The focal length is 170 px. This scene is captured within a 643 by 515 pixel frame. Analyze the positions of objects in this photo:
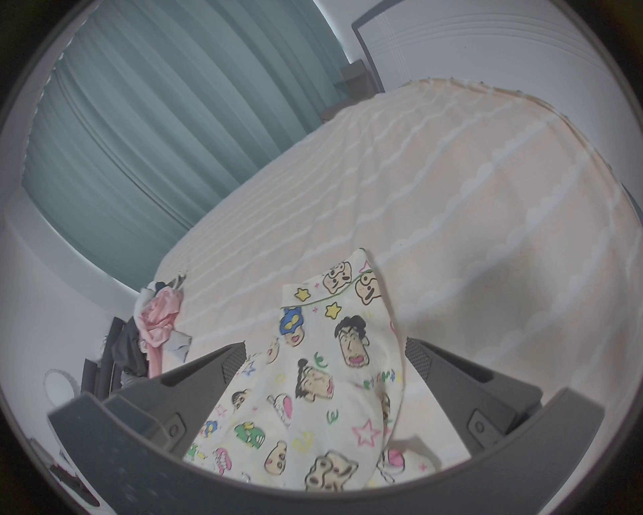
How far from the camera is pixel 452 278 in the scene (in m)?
0.156

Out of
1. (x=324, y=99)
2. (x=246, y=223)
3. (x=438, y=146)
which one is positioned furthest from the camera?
(x=324, y=99)

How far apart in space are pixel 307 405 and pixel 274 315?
0.151 meters

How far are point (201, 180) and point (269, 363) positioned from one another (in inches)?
54.90

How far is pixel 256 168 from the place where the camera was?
1139mm

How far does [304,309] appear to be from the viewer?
0.766ft

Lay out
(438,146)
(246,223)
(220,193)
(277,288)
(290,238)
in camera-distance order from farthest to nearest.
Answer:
(220,193) > (246,223) > (290,238) > (277,288) > (438,146)

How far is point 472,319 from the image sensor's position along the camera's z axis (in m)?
0.128

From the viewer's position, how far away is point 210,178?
1.084 metres

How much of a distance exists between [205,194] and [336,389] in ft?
4.919

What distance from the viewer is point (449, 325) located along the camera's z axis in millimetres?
141

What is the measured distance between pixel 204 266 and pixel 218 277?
0.170 m

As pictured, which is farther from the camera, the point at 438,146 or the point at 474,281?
the point at 438,146

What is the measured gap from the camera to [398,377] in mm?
138

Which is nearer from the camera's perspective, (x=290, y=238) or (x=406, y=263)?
(x=406, y=263)

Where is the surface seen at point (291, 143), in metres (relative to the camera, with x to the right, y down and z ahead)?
(-0.210, -0.805, 1.080)

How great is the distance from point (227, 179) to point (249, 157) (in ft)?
0.775

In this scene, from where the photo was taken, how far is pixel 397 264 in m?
0.205

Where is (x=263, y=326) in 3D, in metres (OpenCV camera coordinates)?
(-0.095, 0.113, 0.270)

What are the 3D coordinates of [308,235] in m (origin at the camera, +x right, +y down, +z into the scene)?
(-0.024, -0.044, 0.333)

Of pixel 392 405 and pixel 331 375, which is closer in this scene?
pixel 392 405

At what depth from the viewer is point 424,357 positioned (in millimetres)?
70

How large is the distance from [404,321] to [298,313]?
0.136 metres
